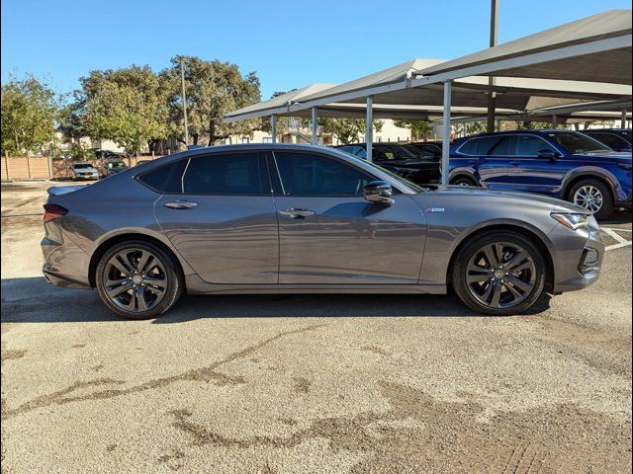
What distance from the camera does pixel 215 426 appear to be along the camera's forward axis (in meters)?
2.80

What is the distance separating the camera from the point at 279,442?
2.64 meters

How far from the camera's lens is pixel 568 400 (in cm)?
300

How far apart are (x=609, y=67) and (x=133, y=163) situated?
34.5 m

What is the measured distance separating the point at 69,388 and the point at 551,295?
13.8ft

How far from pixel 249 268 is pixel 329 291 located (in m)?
0.72

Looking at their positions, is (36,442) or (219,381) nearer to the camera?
(36,442)

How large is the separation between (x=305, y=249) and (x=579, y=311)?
8.05 feet

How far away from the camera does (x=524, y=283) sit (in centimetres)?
442

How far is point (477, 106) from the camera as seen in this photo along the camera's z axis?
18.8 metres

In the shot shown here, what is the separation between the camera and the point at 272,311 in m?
4.71

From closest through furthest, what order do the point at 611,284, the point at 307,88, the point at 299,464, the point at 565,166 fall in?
the point at 299,464, the point at 611,284, the point at 565,166, the point at 307,88

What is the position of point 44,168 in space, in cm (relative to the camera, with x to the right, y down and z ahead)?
(-1670, -421, 3192)

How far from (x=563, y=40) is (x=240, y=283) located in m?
6.06

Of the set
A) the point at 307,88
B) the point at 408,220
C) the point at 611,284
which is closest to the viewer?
the point at 408,220

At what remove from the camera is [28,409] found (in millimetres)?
3039

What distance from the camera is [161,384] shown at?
330cm

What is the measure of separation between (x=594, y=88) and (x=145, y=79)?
38.9 metres

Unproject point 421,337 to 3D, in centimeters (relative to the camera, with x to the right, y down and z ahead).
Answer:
(81, 77, 401)

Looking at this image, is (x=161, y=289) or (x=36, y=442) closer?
(x=36, y=442)

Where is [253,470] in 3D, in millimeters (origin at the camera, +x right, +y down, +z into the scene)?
(-292, 1088, 2424)

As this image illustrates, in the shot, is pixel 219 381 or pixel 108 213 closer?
pixel 219 381

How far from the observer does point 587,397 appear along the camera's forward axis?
302cm
